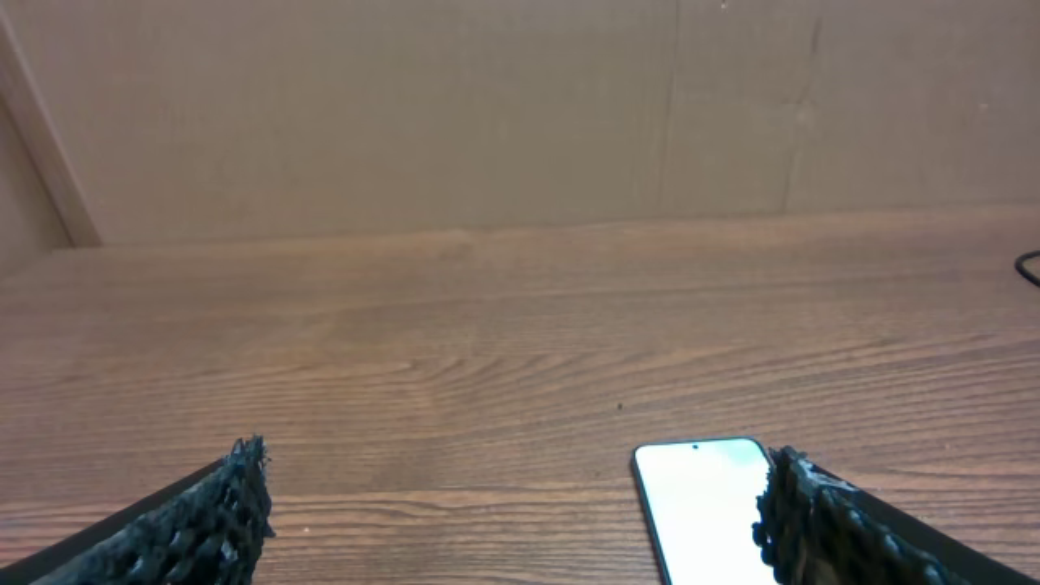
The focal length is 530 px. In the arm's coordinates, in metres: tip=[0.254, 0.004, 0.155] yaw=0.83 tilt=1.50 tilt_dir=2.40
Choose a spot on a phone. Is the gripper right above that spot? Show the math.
Phone: at (702, 476)
Where the gripper would land: below the image
Offset right in the image ≈ 0.097 m
Offset up in the image ≈ 0.136 m
Image right, in the arm's axes = (cos(yaw), sin(yaw)) = (cos(0.83), sin(0.83)) = (0.675, 0.738)
Image up, in the arm's axes = (-sin(yaw), cos(yaw)) = (-0.738, 0.675)
Move = offset right · image right + offset up · image up = 0.097 · (0.675, 0.738) + 0.136 · (-0.738, 0.675) = (-0.035, 0.163) m
Target = tip + move = (0.254, 0.004) + (-0.035, 0.163) = (0.219, 0.167) m
Distance to move = √((-0.035)² + 0.163²) = 0.167 m
Lined up (within 0.02 m)? 0.167 ≥ 0.02, so no
